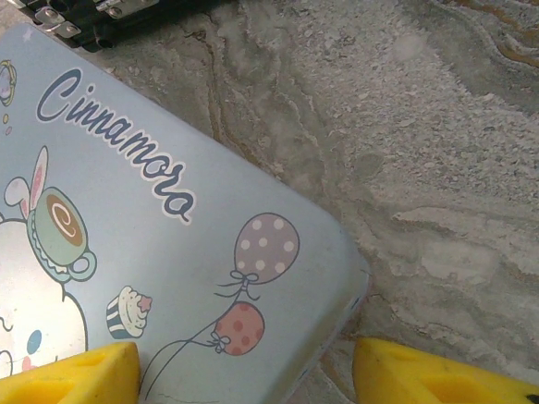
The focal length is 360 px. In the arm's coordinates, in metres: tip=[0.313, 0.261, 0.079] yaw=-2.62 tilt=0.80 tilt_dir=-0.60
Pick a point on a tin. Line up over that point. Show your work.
Tin: pixel (133, 232)
Where the gripper would land: (248, 358)
Gap right in the picture: about -0.027 m
Gap up in the picture: about 0.033 m
Picture right, in the arm's axes = (cos(yaw), sin(yaw)) = (cos(-2.62), sin(-2.62)) = (-0.867, -0.498)
Picture up, in the arm's axes = (-sin(yaw), cos(yaw)) = (0.498, -0.867)
Move = gap right * picture right + gap up * picture up = -0.027 * (-0.867, -0.498) + 0.033 * (0.498, -0.867) = (0.040, -0.015) m
Target = tip + move = (0.313, 0.261) + (0.040, -0.015) = (0.353, 0.246) m
Distance to move = sqrt(0.040^2 + (-0.015)^2) = 0.043 m
Lined up before the move (within 0.02 m)? 0.043 >= 0.02, so no
